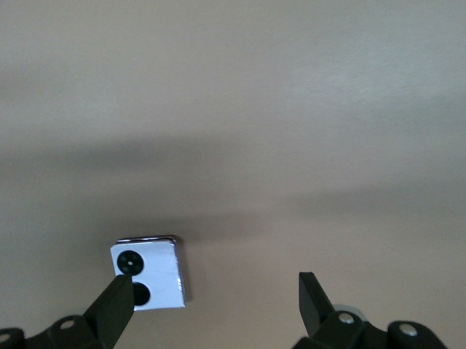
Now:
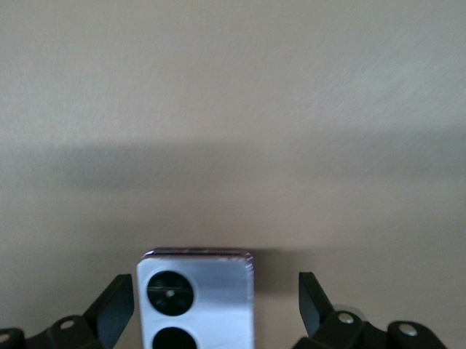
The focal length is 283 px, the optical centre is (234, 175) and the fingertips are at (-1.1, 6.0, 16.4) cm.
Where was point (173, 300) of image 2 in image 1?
[133, 267]
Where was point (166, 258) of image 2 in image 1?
[127, 243]
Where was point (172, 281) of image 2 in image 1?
[130, 255]
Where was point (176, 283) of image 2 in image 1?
[132, 256]
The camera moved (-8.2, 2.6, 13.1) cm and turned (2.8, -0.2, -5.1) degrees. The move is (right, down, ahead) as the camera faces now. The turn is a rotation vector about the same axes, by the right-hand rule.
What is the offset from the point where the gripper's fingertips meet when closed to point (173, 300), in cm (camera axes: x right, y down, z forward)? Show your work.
Same point in image 1: (133, 267)
Lens distortion: small
With the camera's turn undone = (133, 267) rotated by (-2.8, 0.2, 5.1) degrees = (124, 273)
Parallax in x = 124 - 173 = -49 px
Pixels from centre = 124 - 234 = -110 px
Depth = (focal length · move right - pixels from centre · move ahead) / parallax = (283 · (-8.2) - (-110) · 13.1) / (-49) = (-2320.6 - (-1441)) / (-49) = -879.6 / (-49) = 18.0 cm
Right of the camera = (x - centre x) · depth / focal length = (173 - 234) · 18.0 / 283 = -3.9 cm
Down from the camera = (y - centre y) · depth / focal length = (300 - 175) · 18.0 / 283 = 8.0 cm
Offset = (right, down, depth) - fingertips = (-3.9, 8.0, 18.0) - (-1.1, 6.0, 16.4) = (-2.8, 2.0, 1.6) cm
Would the fingertips close on that exact spot? no
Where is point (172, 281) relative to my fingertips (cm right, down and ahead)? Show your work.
Same point in image 1: (130, 255)
Lens distortion: small
With the camera's turn undone = (130, 255) rotated by (-2.8, 0.2, 5.1) degrees = (122, 260)
Parallax in x = 122 - 172 = -50 px
Pixels from centre = 122 - 234 = -112 px
Depth = (focal length · move right - pixels from centre · move ahead) / parallax = (283 · (-8.2) - (-112) · 13.1) / (-50) = (-2320.6 - (-1467.2)) / (-50) = -853.4 / (-50) = 17.1 cm
Right of the camera = (x - centre x) · depth / focal length = (172 - 234) · 17.1 / 283 = -3.7 cm
Down from the camera = (y - centre y) · depth / focal length = (281 - 175) · 17.1 / 283 = 6.4 cm
Offset = (right, down, depth) - fingertips = (-3.7, 6.4, 17.1) - (-1.1, 6.0, 16.4) = (-2.6, 0.4, 0.7) cm
Would the fingertips close on that exact spot? maybe
